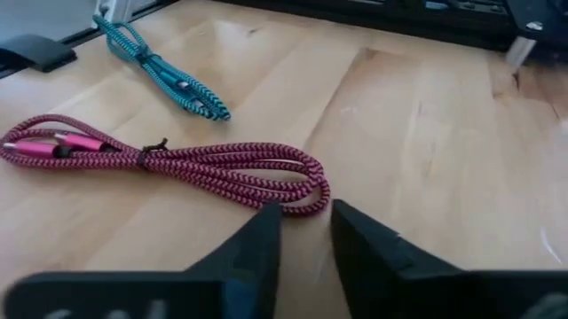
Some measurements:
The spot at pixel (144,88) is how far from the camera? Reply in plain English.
The depth is 16.3 cm.

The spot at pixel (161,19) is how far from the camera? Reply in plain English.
The depth is 24.7 cm.

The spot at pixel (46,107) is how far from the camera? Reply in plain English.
The depth is 15.0 cm.

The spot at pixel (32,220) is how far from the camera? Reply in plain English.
The depth is 10.1 cm.

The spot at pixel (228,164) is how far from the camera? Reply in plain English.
The depth is 11.6 cm.

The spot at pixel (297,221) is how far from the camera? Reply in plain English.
The depth is 10.3 cm.

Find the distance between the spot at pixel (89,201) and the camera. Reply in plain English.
10.6 cm from the camera.

